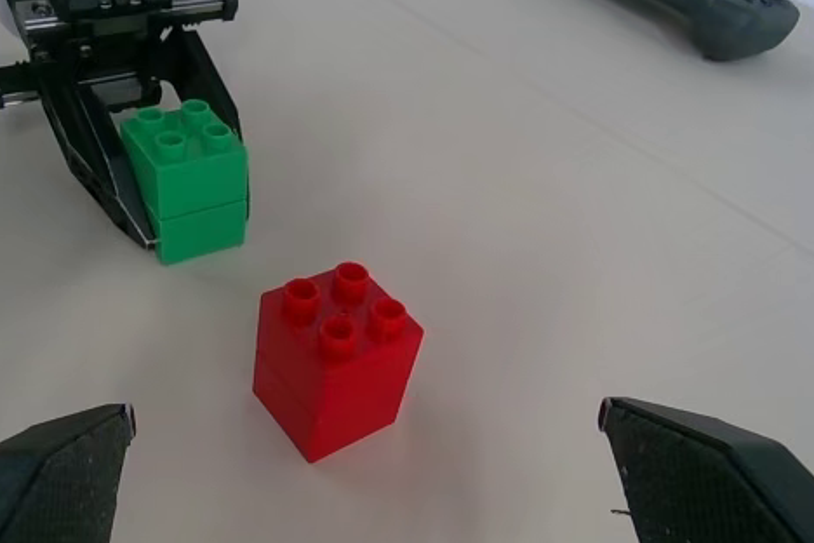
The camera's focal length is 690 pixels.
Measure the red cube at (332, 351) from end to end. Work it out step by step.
Physical size ≈ 4.8 cm
Edges: (297, 279), (372, 430)
Apparent size = √((372 − 297)² + (430 − 279)²) = 169 px
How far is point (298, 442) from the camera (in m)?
0.188
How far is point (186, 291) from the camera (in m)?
0.227
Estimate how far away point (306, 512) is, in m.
0.178
